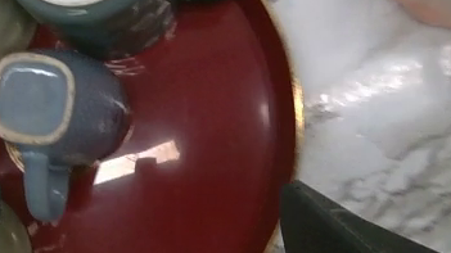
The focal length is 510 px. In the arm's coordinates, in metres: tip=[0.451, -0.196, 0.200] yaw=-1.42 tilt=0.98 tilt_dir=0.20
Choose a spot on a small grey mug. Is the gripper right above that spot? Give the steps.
Small grey mug: at (57, 103)
Spot straight below the gripper: (169, 186)
Offset right in the image ≈ -0.048 m
Offset up in the image ≈ 0.040 m
Image right, in the arm's axes = (cos(yaw), sin(yaw)) = (cos(-1.42), sin(-1.42)) = (0.150, -0.989)
Image up, in the arm's axes = (-sin(yaw), cos(yaw)) = (0.989, 0.150)
Move = offset right × image right + offset up × image up = -0.048 × (0.150, -0.989) + 0.040 × (0.989, 0.150) = (0.032, 0.053) m
Target = tip + move = (0.451, -0.196) + (0.032, 0.053) = (0.483, -0.143) m
Distance to move = √(0.032² + 0.053²) = 0.062 m
Lined up (within 0.02 m)? 0.062 ≥ 0.02, so no
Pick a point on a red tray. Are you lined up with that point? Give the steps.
Red tray: at (165, 230)
Spot straight below the gripper: (169, 186)
Offset right in the image ≈ -0.003 m
Offset up in the image ≈ -0.028 m
Image right, in the arm's axes = (cos(yaw), sin(yaw)) = (cos(-1.42), sin(-1.42)) = (0.150, -0.989)
Image up, in the arm's axes = (-sin(yaw), cos(yaw)) = (0.989, 0.150)
Move = offset right × image right + offset up × image up = -0.003 × (0.150, -0.989) + (-0.028) × (0.989, 0.150) = (-0.028, -0.001) m
Target = tip + move = (0.451, -0.196) + (-0.028, -0.001) = (0.423, -0.197) m
Distance to move = √((-0.028)² + (-0.001)²) = 0.028 m
Lined up (within 0.02 m)? 0.028 ≥ 0.02, so no
